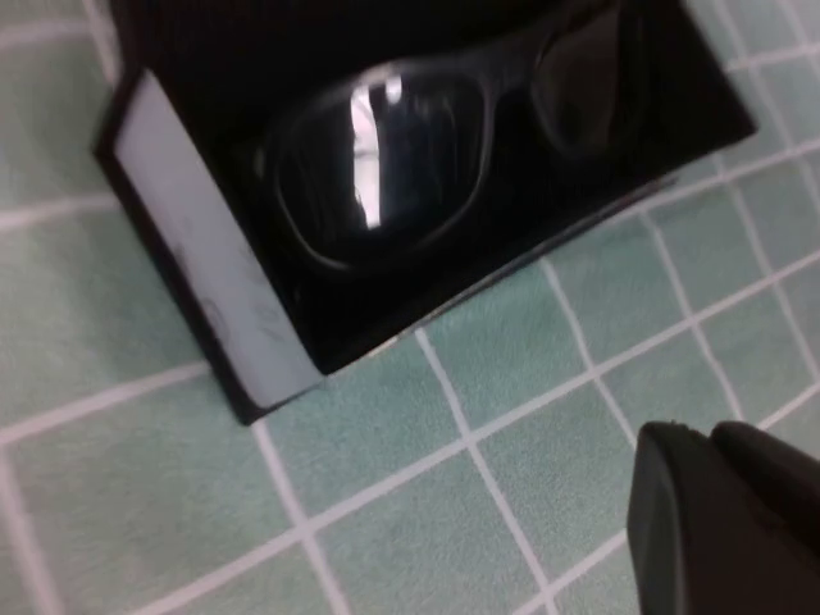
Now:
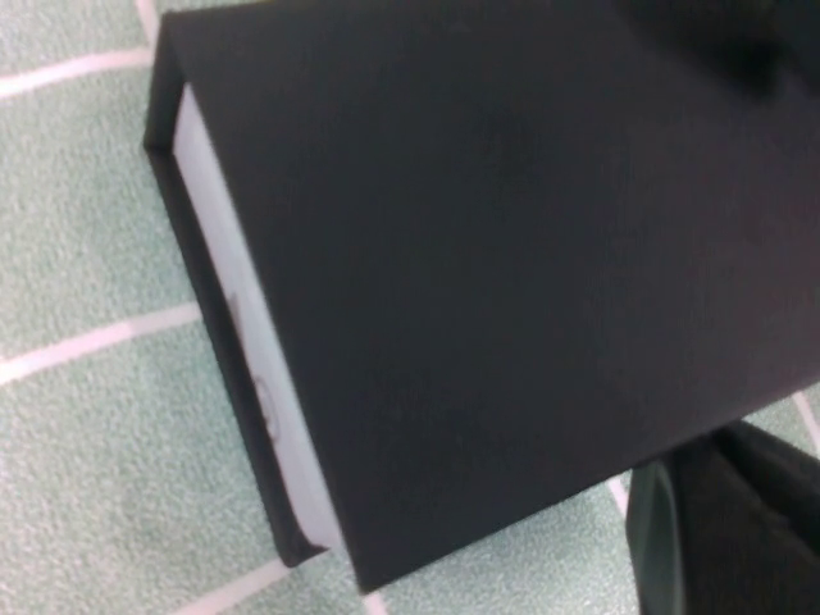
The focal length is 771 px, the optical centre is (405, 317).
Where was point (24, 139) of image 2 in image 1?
out of view
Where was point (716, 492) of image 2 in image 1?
on the gripper
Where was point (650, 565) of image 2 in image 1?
on the gripper
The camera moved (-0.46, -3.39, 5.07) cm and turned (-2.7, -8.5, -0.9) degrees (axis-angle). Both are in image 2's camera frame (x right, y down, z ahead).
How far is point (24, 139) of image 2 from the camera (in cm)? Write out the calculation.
Same point in image 1: out of view, so can't triangulate
Depth ≈ 12.1 cm
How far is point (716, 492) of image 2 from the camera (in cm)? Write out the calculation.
Same point in image 1: it moves with the camera, so can't triangulate
Depth ≈ 9.0 cm
